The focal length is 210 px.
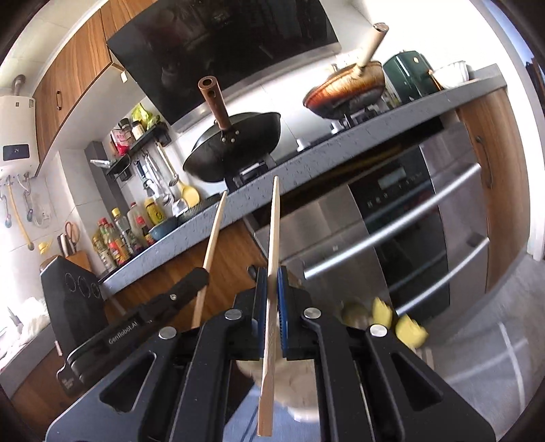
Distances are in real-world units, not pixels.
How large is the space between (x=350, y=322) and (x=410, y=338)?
6.4cm

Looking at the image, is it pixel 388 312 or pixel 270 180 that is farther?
pixel 270 180

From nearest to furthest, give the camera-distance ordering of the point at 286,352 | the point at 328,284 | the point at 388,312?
the point at 286,352, the point at 388,312, the point at 328,284

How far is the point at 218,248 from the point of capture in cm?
40.6

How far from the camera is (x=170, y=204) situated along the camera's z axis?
94.1 centimetres

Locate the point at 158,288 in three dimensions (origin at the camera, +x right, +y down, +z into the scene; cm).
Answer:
(-27.0, 16.0, 44.1)

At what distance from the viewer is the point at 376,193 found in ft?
1.204

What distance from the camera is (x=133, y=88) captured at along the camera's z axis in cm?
69.3

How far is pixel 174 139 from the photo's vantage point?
89.6 cm

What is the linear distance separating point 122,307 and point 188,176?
0.662 meters

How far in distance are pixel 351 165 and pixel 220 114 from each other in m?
0.304

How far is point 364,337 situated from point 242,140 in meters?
0.530

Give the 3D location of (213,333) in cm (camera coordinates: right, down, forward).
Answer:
(-2.1, 4.1, 6.8)

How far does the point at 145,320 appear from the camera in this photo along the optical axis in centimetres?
11.5

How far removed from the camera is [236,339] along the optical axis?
0.072 m

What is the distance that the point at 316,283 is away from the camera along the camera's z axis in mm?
416

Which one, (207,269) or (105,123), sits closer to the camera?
(207,269)
